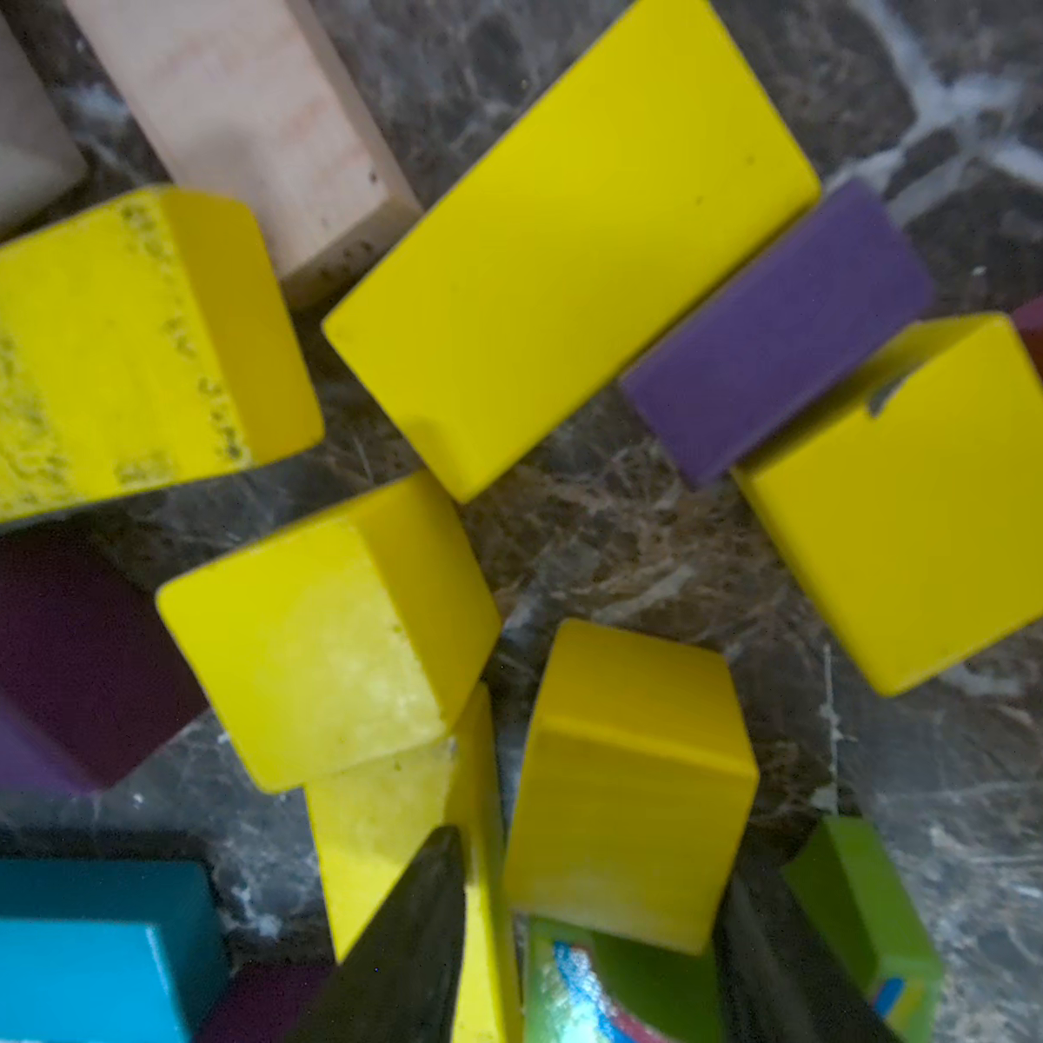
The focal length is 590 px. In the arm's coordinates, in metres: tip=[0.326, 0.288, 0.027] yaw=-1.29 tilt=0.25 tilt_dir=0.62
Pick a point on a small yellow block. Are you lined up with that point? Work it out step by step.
Small yellow block: pixel (627, 777)
Where the gripper would land: (590, 850)
Error right in the image ≈ 0.006 m
Error up in the image ≈ 0.021 m
Image right, in the arm's axes = (cos(yaw), sin(yaw)) = (cos(-1.29), sin(-1.29)) = (0.277, -0.961)
Image up, in the arm's axes = (-sin(yaw), cos(yaw)) = (0.961, 0.277)
Move = error right × image right + error up × image up = 0.006 × (0.277, -0.961) + 0.021 × (0.961, 0.277) = (0.022, 0.000) m
Goal = tip + move = (0.326, 0.288) + (0.022, 0.000) = (0.348, 0.288) m
Distance to move = √(0.022² + 0.000²) = 0.022 m
Lined up (within 0.02 m)? 0.022 ≥ 0.02, so no
